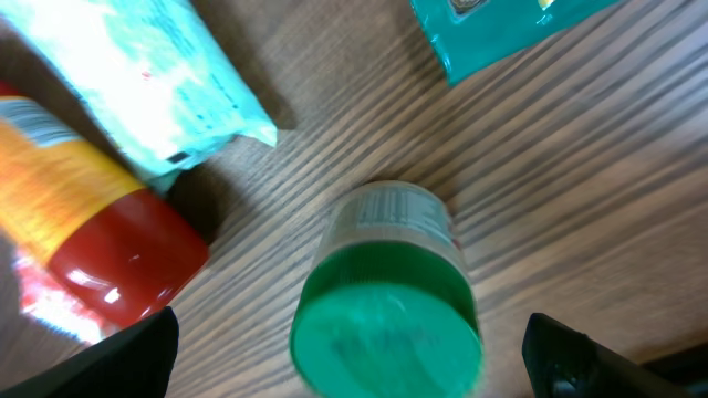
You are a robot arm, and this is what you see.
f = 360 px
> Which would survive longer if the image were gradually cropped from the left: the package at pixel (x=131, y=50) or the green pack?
the green pack
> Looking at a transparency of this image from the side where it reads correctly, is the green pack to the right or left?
right
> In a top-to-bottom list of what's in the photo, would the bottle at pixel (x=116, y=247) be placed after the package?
yes
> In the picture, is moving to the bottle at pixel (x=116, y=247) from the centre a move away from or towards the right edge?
away from
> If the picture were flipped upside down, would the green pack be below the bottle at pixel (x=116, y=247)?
yes
